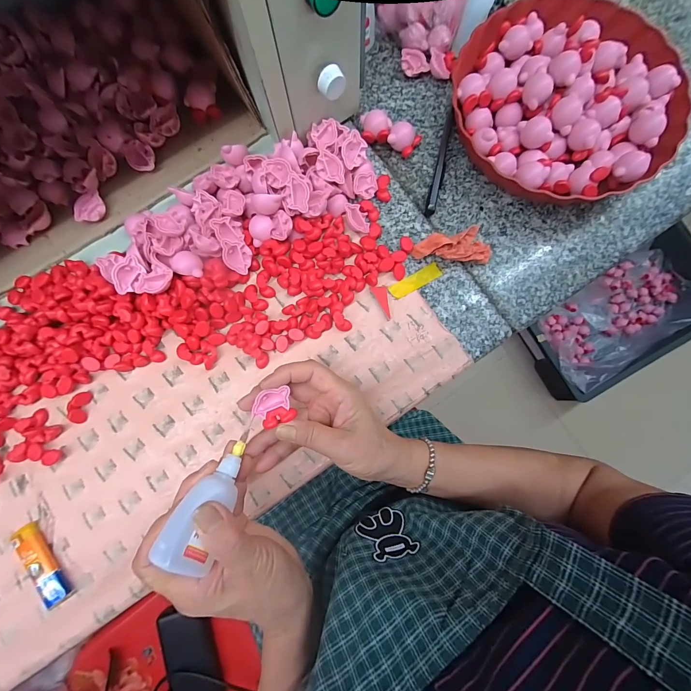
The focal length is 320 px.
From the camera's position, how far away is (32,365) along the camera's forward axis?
33.3 cm

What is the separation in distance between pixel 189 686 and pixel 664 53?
42.04 inches

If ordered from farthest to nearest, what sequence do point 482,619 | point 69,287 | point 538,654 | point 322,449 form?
point 69,287
point 322,449
point 482,619
point 538,654

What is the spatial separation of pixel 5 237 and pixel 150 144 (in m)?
0.184

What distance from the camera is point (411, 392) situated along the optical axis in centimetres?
34.0

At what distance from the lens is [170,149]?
37.0cm

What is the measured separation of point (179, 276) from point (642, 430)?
1382 mm

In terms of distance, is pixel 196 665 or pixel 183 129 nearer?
pixel 183 129

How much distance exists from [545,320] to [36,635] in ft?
4.124

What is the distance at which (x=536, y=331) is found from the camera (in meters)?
0.966

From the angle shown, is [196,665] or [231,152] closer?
[231,152]

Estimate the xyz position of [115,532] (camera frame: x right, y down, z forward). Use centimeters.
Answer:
(-22.8, 18.6, 32.5)

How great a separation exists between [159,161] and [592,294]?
4.093ft

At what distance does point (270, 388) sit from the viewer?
10.91 inches

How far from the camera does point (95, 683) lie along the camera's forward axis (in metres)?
0.538

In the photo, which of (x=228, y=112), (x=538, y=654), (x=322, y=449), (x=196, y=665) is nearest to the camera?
(x=538, y=654)

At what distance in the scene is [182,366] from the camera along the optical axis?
34.5cm

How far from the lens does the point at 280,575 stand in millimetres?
239

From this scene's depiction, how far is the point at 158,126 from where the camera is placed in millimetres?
362

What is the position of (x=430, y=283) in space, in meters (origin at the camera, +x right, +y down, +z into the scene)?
(0.095, -0.069, 0.360)

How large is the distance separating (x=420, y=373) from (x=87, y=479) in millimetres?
358

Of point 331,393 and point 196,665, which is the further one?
point 196,665

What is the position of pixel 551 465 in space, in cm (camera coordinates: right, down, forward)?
(20.0, 11.6, 31.0)
